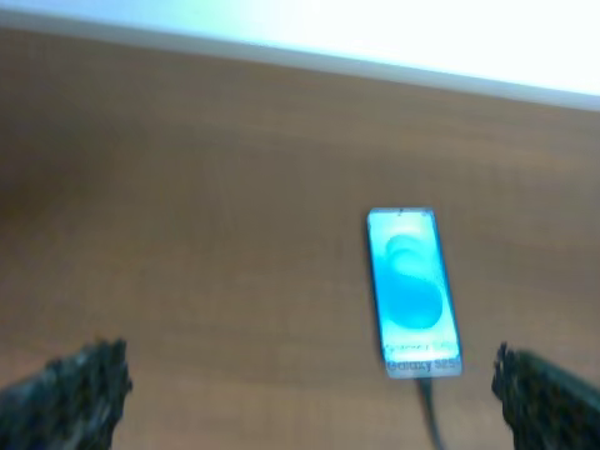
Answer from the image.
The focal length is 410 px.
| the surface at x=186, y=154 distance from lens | 18.8 inches |
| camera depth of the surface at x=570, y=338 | 15.5 inches |
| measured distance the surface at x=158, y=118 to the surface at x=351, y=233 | 10.8 inches |
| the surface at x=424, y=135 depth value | 20.1 inches |
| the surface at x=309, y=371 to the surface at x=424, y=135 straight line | 12.7 inches |
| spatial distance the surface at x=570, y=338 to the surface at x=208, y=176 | 16.5 inches |
